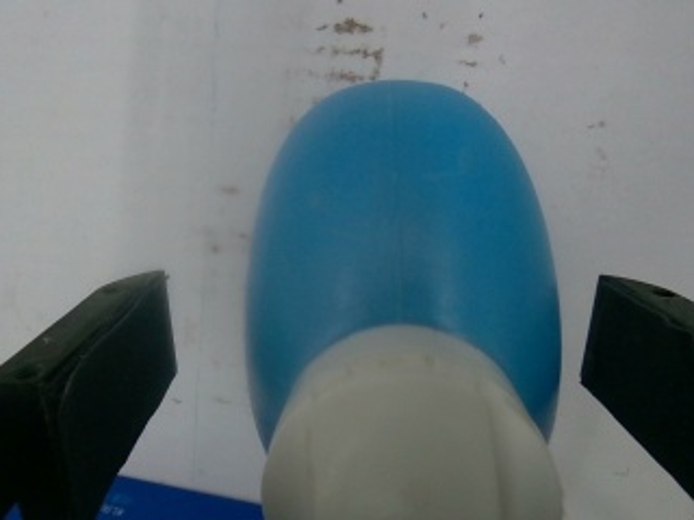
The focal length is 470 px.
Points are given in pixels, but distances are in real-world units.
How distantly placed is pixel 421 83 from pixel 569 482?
25.2 cm

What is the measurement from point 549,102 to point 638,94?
37 mm

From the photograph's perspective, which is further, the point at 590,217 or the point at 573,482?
the point at 573,482

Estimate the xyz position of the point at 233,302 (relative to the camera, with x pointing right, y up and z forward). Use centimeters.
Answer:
(-6.0, -2.2, 24.4)

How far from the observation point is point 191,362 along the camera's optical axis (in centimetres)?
25.5

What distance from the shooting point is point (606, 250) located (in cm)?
22.5

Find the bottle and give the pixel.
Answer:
[400, 226]

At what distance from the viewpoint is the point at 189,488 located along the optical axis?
275 millimetres

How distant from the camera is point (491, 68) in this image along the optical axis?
209 mm

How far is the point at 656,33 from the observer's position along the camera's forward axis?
0.662ft

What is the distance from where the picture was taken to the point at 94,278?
247 mm

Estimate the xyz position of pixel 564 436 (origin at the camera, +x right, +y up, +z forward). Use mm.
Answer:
(114, -93, 250)

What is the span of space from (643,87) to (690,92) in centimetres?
2.0

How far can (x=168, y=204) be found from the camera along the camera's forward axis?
234mm

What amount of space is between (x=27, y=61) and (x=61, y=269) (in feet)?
0.348

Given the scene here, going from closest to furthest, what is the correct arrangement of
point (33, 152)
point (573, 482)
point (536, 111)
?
point (536, 111)
point (33, 152)
point (573, 482)

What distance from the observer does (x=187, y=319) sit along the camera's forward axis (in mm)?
249

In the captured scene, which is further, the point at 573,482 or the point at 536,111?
the point at 573,482
